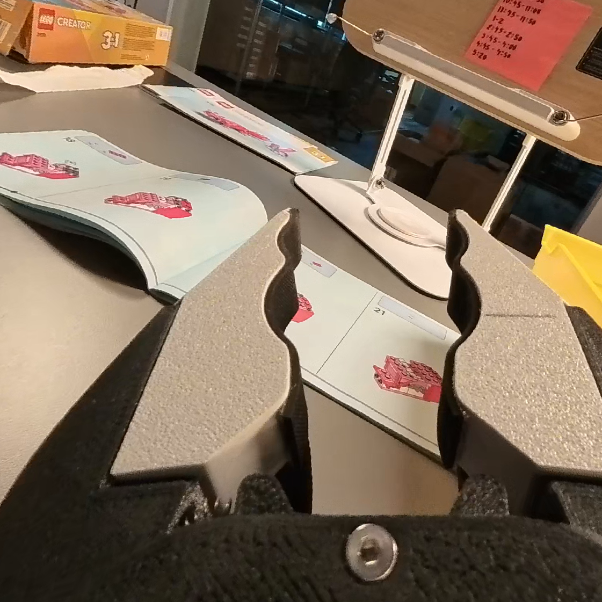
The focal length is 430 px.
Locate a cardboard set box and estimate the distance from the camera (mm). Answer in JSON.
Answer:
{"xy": [27, 15], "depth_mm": 447}

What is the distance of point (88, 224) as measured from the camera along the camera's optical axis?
254 millimetres

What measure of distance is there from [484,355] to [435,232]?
41.6 cm

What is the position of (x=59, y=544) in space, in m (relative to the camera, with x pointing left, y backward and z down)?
(0.029, -0.065, 0.030)

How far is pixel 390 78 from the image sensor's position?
4130 millimetres

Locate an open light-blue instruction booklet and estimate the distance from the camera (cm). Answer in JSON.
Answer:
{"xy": [93, 199], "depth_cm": 28.1}

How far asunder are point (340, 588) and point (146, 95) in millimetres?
595

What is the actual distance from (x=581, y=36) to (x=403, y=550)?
412 mm

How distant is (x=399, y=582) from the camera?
5.1cm

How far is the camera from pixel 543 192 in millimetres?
3700

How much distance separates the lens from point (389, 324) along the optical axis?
0.969 ft

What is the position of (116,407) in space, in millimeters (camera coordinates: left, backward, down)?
(29, -81, 17)

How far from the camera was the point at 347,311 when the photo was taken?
0.958 feet

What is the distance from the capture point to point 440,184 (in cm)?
274.2

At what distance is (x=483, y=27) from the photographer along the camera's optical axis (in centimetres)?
34.2
